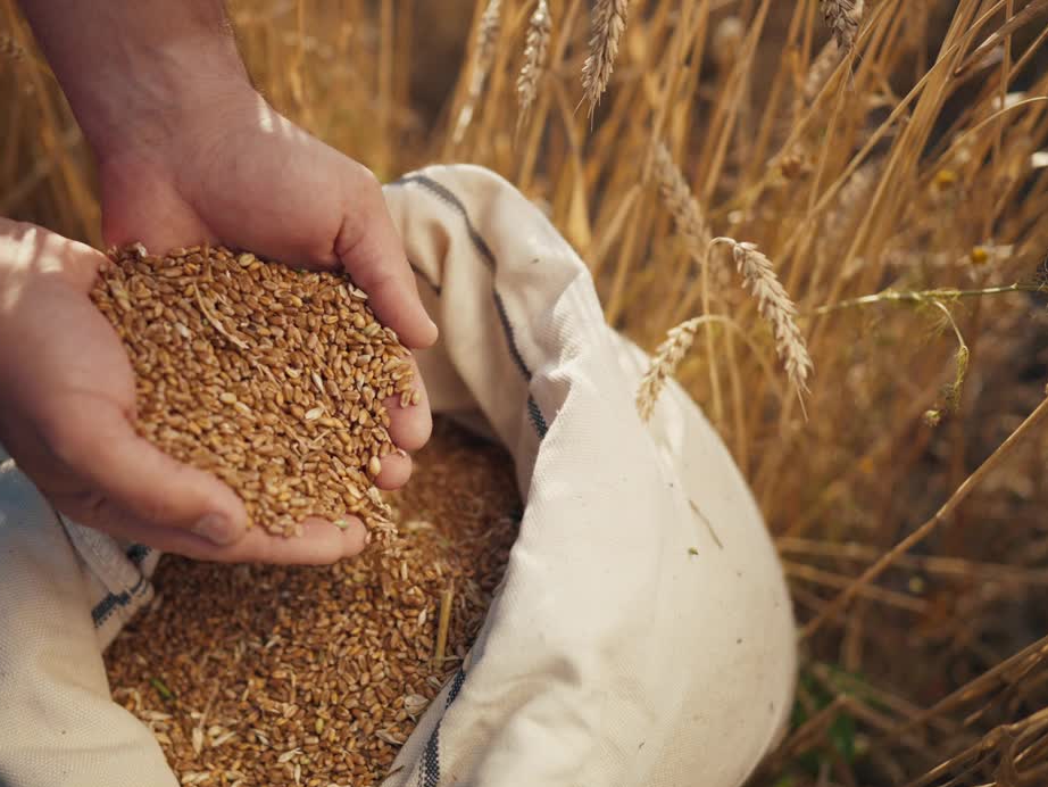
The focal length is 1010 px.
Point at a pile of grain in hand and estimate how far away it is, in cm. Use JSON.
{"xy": [260, 379], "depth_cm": 41.2}
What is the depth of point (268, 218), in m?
0.432
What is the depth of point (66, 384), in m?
0.358
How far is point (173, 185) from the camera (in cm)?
44.9
